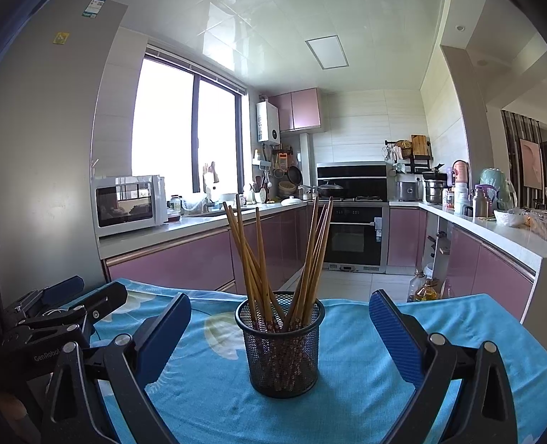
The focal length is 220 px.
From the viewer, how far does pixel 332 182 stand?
2.663m

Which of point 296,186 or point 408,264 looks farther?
point 296,186

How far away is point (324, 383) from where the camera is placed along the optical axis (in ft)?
0.644

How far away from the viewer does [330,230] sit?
2.376 m

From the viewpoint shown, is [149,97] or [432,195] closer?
[149,97]

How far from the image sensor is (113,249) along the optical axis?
2.034 feet

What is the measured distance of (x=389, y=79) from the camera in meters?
1.970

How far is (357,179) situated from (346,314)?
2.488 meters

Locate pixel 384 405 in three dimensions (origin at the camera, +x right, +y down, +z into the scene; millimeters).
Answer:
(113, 187, 143)

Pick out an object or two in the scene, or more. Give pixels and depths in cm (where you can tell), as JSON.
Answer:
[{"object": "blue floral cloth", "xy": [349, 397], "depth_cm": 16.7}, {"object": "microwave", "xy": [128, 204], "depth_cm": 83.4}, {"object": "floor", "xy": [391, 284], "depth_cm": 188.7}, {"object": "black mesh holder", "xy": [281, 347]}, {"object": "oven", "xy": [353, 236], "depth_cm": 227.2}]

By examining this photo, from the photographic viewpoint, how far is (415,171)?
226.9 cm

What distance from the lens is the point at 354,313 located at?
0.327 metres

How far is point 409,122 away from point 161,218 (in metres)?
2.910

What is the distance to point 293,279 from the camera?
218.6 centimetres

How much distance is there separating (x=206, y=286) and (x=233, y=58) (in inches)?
81.46

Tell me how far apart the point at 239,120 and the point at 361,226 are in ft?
6.175

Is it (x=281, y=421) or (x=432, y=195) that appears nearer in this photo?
(x=281, y=421)

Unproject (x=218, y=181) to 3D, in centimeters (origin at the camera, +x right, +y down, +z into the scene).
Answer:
(-40.3, -29.9, 157.2)
